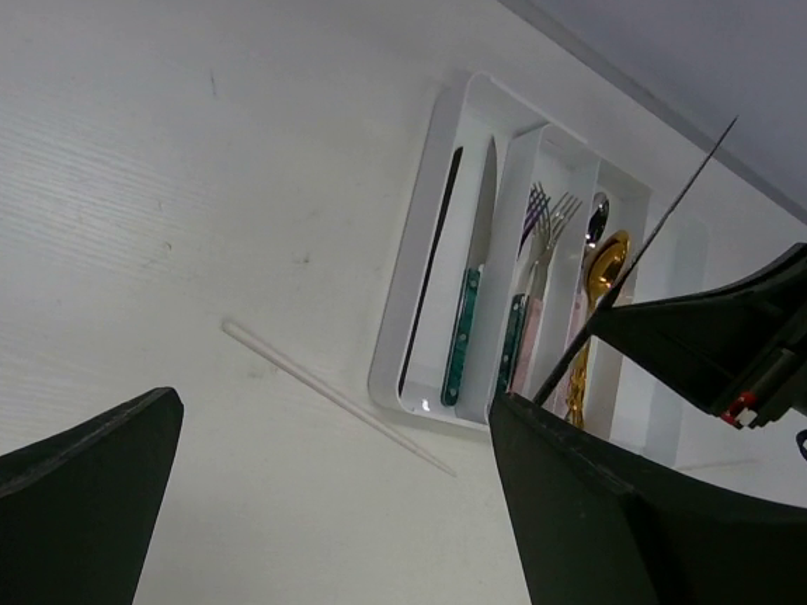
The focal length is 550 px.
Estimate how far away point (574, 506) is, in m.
0.096
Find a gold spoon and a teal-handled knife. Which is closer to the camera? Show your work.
Gold spoon: at (607, 266), depth ≈ 51.6 cm
Teal-handled knife: at (479, 249), depth ≈ 46.4 cm
Compare the depths: 46.4 < 51.6
Answer: teal-handled knife
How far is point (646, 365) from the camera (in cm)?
31.4
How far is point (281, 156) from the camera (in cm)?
38.8
